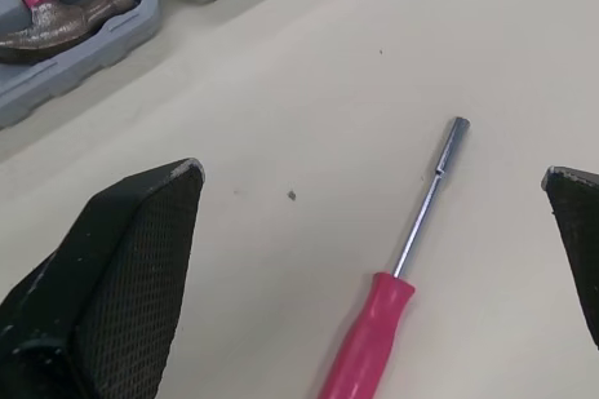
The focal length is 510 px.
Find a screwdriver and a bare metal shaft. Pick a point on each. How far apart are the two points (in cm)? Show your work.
Screwdriver: pixel (347, 391), depth ≈ 20.1 cm
Bare metal shaft: pixel (460, 125), depth ≈ 25.0 cm
Offset in the image plane ≈ 12.2 cm
Depth offset = 25.0 − 20.1 = 4.9 cm
Total distance = √(offset in the image plane² + depth offset²) = √(12.2² + 4.9²) = 13.1 cm
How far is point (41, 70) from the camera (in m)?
0.219
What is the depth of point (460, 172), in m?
0.249
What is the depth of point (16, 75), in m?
0.227
